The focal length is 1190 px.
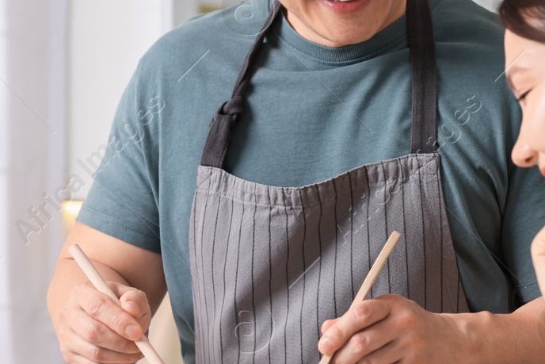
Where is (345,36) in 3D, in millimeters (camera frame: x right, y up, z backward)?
(98, 194, -1590)

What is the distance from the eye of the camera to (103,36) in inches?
123

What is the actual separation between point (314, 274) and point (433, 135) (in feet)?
0.80

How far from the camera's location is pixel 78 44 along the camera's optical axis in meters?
3.10

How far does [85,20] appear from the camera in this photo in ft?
10.2

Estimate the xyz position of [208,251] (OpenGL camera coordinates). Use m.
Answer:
(-0.08, -0.09, -1.63)

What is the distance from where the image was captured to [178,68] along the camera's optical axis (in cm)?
175

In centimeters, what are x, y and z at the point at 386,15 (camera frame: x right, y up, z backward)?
(16, 23, -163)

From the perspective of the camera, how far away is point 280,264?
1.59 meters

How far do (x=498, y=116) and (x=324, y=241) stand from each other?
0.94 ft

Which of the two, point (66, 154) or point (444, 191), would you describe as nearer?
point (444, 191)

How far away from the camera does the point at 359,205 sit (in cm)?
157

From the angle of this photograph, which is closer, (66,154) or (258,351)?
(258,351)

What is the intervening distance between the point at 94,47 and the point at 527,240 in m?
1.80

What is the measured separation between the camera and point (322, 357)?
1.47m

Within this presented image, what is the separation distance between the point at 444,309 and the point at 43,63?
5.73 feet

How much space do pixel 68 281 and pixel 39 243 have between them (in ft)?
4.50

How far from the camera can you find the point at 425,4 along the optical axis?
1.70 m

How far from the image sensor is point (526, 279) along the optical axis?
157cm

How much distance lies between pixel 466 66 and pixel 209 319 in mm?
493

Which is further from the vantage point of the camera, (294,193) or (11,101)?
(11,101)
